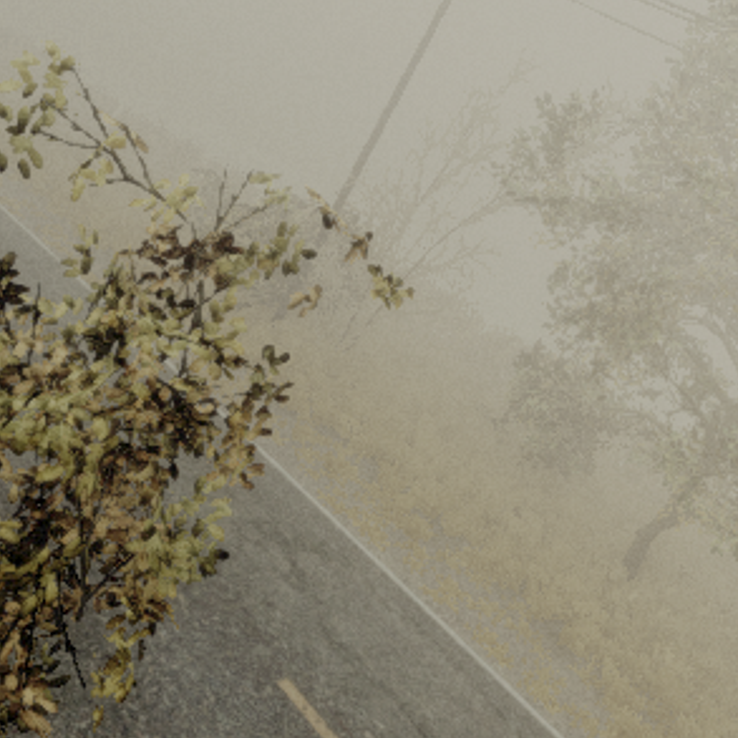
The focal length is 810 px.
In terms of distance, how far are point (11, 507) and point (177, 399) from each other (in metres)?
6.65

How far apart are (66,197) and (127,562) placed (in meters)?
22.2

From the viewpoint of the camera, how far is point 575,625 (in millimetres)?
14577

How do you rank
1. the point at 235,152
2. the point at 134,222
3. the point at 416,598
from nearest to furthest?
the point at 416,598, the point at 134,222, the point at 235,152

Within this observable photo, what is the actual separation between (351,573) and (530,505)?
768 centimetres

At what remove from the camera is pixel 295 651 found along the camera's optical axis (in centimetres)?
1014

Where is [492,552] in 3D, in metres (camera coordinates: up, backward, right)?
(-3.25, -15.11, 2.27)

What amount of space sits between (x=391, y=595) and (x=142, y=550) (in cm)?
837

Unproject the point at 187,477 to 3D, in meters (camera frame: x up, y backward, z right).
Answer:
(-1.58, -12.62, -2.74)

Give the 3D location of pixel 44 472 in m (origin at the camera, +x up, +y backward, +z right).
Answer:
(-0.45, -3.83, -1.49)

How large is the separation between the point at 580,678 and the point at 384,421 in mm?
8019

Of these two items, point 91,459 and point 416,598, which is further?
point 416,598

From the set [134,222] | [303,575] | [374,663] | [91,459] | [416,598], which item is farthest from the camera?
[134,222]

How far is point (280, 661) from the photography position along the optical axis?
32.3 feet

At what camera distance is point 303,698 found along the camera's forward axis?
31.0ft

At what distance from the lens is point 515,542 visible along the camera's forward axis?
55.3 feet

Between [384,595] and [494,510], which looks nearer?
[384,595]

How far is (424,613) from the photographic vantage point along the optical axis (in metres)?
12.5

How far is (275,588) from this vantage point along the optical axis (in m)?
11.1

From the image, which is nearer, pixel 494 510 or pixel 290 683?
pixel 290 683

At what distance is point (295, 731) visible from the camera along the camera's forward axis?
8.96m

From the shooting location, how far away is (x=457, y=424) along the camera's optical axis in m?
22.1

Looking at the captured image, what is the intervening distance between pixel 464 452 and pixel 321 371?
4171 millimetres
